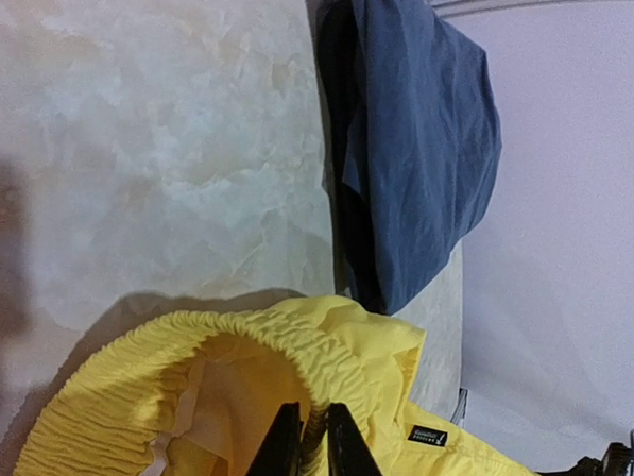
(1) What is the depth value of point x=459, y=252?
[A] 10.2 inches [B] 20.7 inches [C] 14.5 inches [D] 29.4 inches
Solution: [B] 20.7 inches
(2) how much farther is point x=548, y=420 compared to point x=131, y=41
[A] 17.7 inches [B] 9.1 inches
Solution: [A] 17.7 inches
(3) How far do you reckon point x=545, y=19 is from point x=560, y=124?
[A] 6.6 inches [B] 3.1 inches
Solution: [A] 6.6 inches
